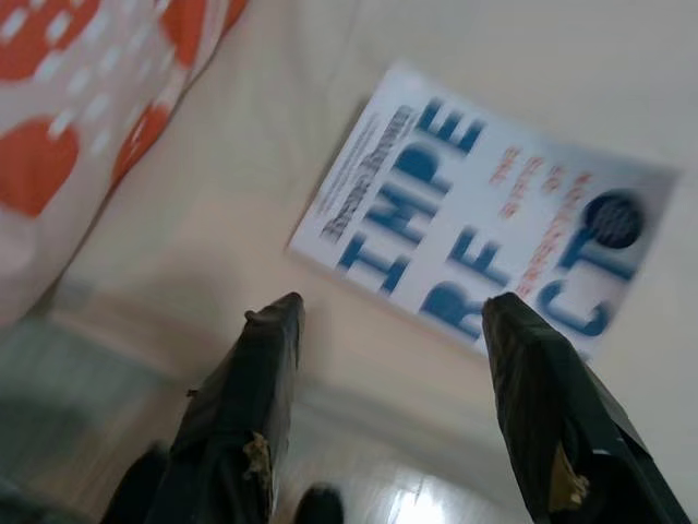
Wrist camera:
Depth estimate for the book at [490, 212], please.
28.1 cm

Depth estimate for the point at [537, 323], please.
8.8 cm

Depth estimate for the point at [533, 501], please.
7.5 cm

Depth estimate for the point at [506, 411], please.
8.8 cm

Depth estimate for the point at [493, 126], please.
30.0 cm

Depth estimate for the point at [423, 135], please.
30.0 cm

